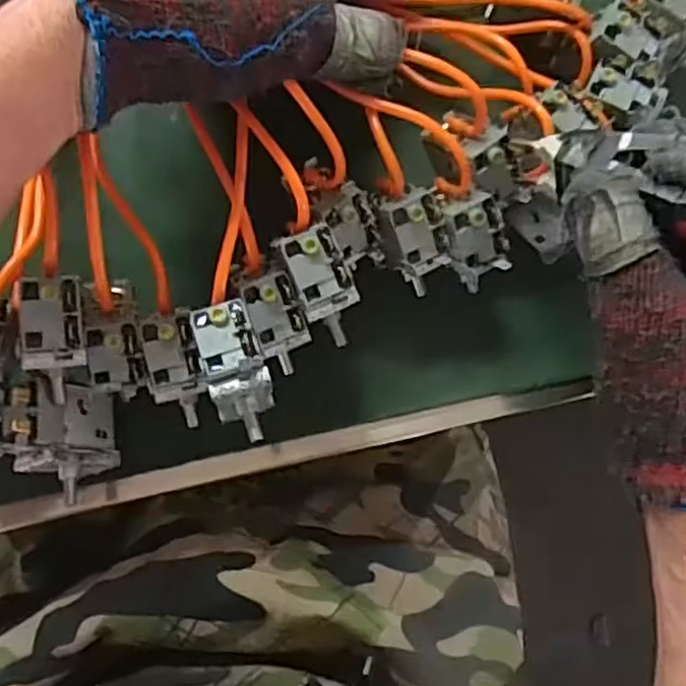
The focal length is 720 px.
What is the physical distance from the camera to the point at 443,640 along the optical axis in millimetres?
392

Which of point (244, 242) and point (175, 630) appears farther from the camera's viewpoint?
point (175, 630)

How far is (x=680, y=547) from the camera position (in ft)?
0.972

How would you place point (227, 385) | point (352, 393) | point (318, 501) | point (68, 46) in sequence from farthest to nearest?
point (318, 501)
point (352, 393)
point (227, 385)
point (68, 46)

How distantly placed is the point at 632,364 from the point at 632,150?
0.283 ft

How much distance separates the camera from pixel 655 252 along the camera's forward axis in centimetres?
27.3

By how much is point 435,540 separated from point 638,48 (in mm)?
279

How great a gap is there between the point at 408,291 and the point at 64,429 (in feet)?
0.570

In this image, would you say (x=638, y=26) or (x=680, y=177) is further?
(x=638, y=26)

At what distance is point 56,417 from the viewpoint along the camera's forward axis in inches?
12.41

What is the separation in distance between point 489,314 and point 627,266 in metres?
0.099

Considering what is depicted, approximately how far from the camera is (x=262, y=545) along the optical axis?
0.389 metres

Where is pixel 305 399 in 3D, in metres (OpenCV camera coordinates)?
(-0.018, 0.028, 0.355)

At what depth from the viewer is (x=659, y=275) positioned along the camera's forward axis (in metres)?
0.272

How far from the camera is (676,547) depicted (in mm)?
299

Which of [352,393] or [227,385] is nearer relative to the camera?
[227,385]

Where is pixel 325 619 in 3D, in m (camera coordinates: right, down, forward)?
(-0.009, 0.139, 0.364)

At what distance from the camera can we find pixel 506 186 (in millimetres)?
335

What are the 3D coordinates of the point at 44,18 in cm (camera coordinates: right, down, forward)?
(-10.1, -11.0, 24.2)

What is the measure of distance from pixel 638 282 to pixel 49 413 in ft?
0.815

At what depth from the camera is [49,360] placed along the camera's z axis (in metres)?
0.298

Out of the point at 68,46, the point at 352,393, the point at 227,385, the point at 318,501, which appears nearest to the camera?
the point at 68,46

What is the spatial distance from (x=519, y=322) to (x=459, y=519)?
0.134 metres
